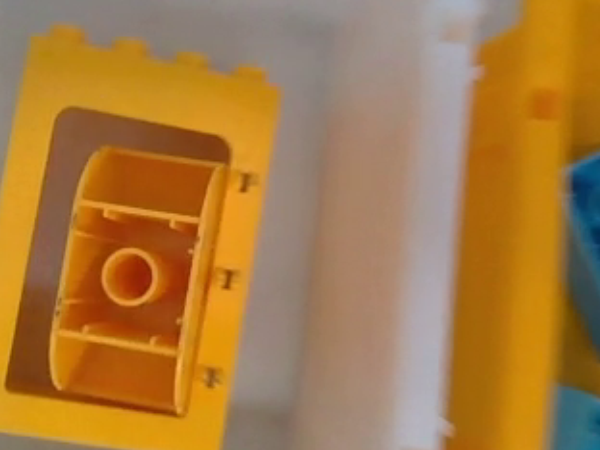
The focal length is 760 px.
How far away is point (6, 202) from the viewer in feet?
0.578

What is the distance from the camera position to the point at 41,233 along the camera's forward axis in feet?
0.580

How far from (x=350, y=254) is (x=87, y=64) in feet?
0.263

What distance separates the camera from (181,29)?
0.214 meters

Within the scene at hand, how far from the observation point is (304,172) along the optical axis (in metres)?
0.227

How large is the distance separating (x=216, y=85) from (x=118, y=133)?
2.8 centimetres

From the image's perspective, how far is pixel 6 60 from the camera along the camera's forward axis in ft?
0.679

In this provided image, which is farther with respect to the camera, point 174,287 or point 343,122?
point 343,122

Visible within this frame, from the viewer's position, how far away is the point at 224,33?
0.217 m

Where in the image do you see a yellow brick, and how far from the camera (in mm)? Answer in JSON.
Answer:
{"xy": [135, 279], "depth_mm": 178}

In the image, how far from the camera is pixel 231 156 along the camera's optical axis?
187 millimetres

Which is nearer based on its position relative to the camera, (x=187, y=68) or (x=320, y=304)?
(x=187, y=68)

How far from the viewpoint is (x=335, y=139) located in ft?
0.722

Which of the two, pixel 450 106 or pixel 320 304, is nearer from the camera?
pixel 450 106

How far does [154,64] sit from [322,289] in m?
0.077

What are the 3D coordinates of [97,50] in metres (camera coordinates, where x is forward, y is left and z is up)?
(0.182, 0.050, 0.043)

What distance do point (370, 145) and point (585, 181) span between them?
3.17 inches

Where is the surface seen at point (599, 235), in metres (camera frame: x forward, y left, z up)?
(0.229, -0.087, -0.003)
